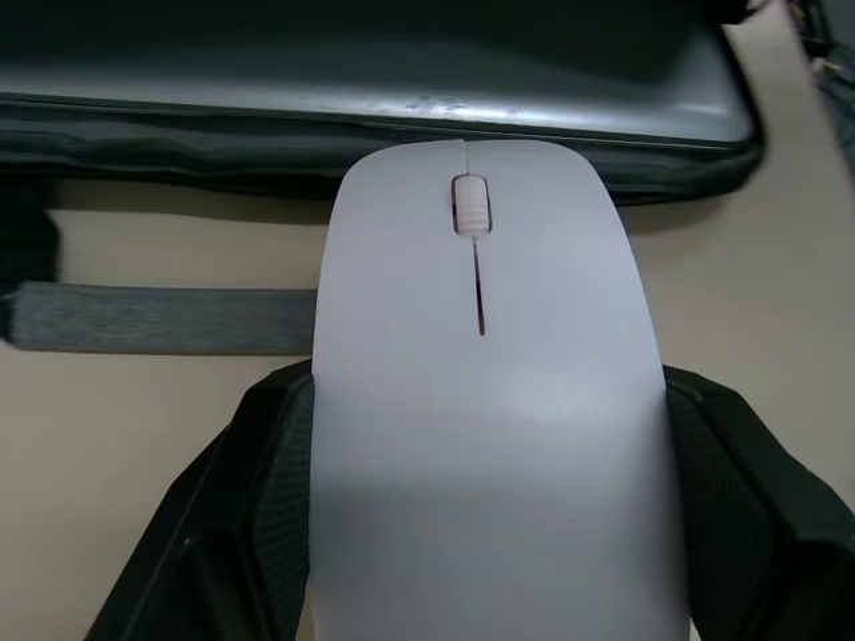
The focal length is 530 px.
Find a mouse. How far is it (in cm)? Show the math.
Pixel: (497, 500)
Opposite edges: (315, 390), (664, 390)
Size in pixels = 664 − 315 = 349 px
True size ≈ 5.4 cm
Depth = focal length × true size / size in pixels = 530 × 5.4 / 349 = 8.2 cm
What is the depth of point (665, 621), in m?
0.07
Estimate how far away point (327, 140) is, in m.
0.14
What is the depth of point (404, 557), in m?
0.07
